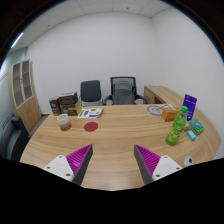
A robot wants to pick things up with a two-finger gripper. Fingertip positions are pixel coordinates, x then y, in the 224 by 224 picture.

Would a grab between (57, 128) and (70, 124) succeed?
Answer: No

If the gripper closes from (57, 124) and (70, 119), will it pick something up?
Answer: Yes

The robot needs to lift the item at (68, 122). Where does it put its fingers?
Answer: [[57, 123], [69, 118]]

